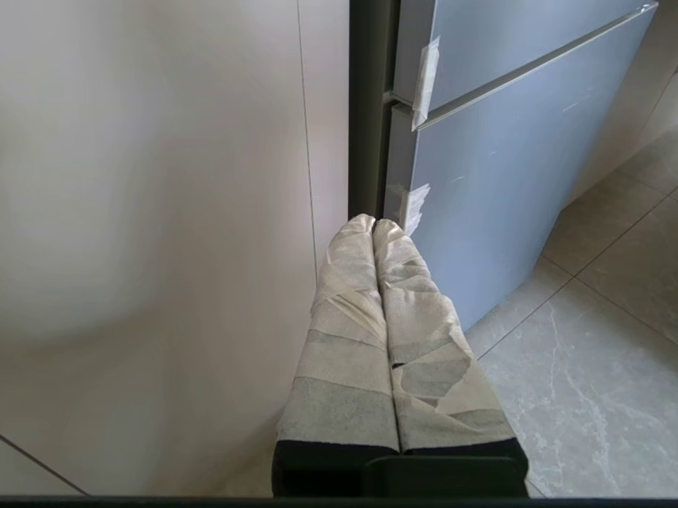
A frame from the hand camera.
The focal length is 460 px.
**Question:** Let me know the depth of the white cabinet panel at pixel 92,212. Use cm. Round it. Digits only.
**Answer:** 43

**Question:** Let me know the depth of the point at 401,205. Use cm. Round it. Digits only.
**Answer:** 65

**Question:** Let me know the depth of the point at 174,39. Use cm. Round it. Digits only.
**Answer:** 39

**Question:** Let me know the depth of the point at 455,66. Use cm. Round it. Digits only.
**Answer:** 53

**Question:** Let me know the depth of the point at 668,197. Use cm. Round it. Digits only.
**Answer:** 164

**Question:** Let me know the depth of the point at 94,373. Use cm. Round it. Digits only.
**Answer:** 56

